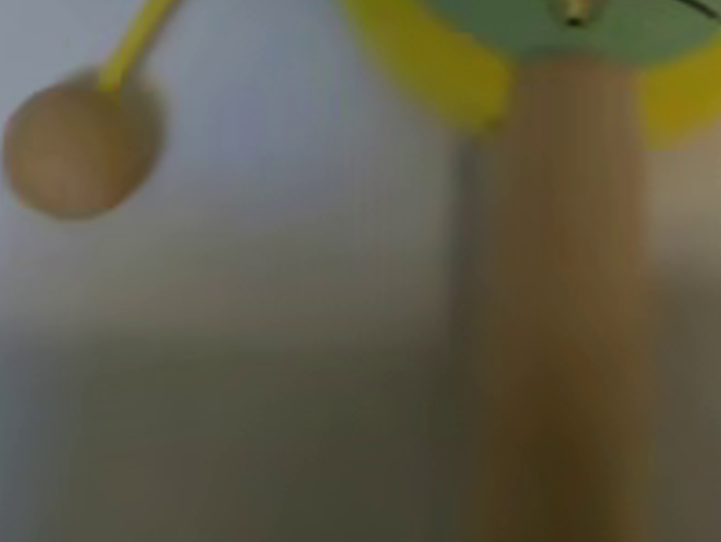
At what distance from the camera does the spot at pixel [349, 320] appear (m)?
approximately 0.145m

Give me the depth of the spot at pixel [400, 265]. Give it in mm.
approximately 146mm

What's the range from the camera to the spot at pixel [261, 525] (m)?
approximately 0.141m

